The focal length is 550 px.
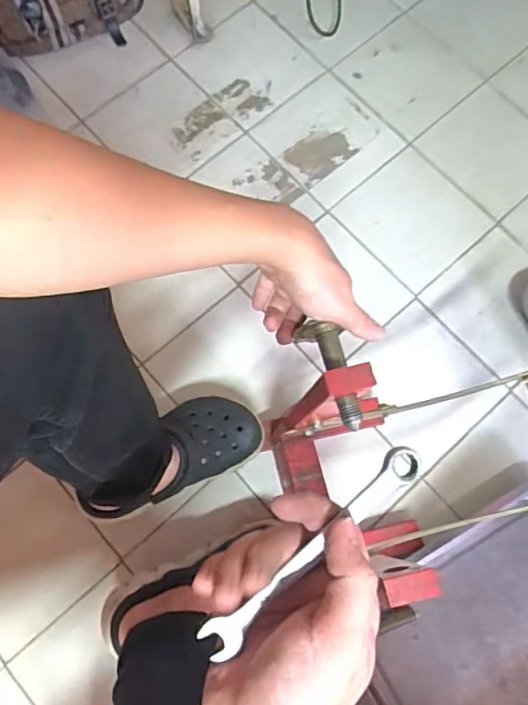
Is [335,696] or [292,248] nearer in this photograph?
[335,696]

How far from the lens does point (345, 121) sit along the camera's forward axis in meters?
0.94

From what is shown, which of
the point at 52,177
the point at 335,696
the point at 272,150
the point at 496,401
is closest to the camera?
the point at 335,696

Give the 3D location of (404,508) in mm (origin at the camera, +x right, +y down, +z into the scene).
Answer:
(192, 222, 780)

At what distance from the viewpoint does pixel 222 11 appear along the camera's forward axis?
970mm

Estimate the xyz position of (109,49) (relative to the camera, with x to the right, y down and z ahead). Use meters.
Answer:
(-0.274, -0.520, 0.949)

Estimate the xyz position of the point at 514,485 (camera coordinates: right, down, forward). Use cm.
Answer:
(34.2, 18.8, 79.1)

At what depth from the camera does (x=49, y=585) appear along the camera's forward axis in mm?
712

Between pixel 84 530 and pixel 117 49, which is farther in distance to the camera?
pixel 117 49

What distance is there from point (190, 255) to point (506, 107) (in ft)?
2.78

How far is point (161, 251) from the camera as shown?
297mm

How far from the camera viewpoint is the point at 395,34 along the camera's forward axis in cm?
98.9

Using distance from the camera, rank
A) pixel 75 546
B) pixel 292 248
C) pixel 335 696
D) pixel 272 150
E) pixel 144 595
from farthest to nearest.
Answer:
pixel 272 150
pixel 75 546
pixel 144 595
pixel 292 248
pixel 335 696

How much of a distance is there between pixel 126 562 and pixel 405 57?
3.065 ft

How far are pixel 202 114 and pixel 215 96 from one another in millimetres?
41

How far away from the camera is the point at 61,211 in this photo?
0.24 m

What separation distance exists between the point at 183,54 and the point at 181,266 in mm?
784

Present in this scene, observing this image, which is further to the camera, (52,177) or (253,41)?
(253,41)

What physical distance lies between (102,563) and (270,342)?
1.307ft

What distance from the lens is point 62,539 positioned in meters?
0.73

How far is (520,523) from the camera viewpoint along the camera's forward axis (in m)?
0.78

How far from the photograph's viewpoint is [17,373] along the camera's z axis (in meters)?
0.29

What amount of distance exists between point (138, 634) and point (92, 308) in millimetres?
395
